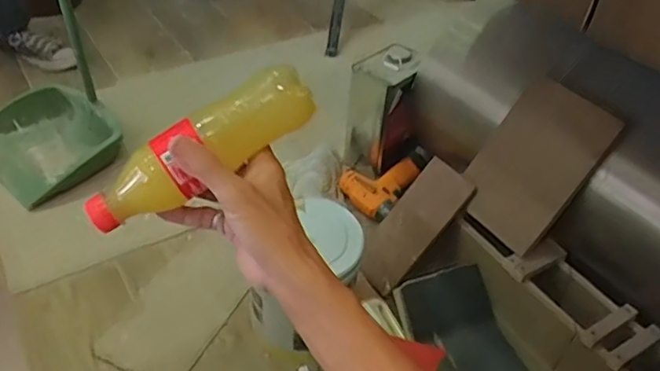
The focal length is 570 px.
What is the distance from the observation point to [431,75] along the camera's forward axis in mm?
1121

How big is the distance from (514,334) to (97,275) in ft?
2.353

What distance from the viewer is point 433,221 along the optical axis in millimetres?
982

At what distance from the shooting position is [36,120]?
4.204ft

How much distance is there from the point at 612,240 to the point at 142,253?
2.613 feet

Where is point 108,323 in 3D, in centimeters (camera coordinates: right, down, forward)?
(-35.6, 22.2, 91.4)

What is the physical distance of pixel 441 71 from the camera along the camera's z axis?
1107mm

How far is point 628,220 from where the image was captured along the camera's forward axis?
2.910 feet

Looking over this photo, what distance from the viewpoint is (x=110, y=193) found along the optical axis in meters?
0.419

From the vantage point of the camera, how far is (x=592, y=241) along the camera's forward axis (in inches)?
36.30

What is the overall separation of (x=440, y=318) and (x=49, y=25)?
1212mm

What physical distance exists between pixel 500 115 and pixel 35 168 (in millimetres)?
923

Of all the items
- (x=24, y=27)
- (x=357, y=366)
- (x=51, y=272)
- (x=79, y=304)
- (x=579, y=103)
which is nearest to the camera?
(x=357, y=366)

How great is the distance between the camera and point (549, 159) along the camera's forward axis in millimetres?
890

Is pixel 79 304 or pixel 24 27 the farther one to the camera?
pixel 24 27

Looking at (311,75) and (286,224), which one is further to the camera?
(311,75)

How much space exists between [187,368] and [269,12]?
1182 millimetres

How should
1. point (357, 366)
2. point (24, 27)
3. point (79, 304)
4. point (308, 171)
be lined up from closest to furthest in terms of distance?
point (357, 366) → point (79, 304) → point (308, 171) → point (24, 27)

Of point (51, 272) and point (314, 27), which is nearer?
point (51, 272)

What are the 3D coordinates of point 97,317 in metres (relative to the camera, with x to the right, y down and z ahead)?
(-0.377, 0.213, 0.920)

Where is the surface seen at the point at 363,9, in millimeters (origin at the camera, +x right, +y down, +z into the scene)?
(101, -531, 1712)

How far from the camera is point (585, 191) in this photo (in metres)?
0.903

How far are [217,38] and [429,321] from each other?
3.383 ft
